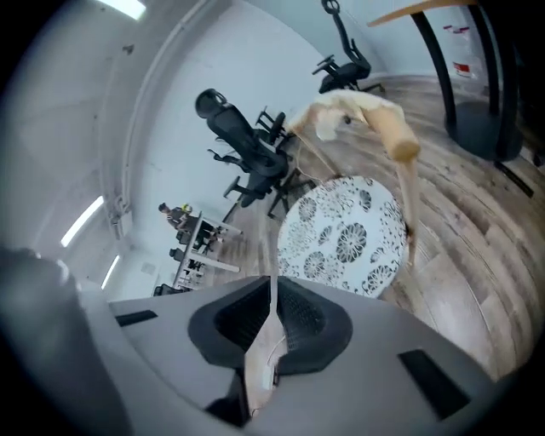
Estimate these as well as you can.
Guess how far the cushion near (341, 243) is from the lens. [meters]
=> 0.335 m
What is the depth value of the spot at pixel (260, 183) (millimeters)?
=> 1040 mm
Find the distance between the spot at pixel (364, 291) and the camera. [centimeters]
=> 22.2 cm
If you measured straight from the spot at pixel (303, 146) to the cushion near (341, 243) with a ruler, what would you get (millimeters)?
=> 1778 mm
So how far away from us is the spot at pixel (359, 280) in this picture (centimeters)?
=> 24.5 cm
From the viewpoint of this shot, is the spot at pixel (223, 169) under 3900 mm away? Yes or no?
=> Yes
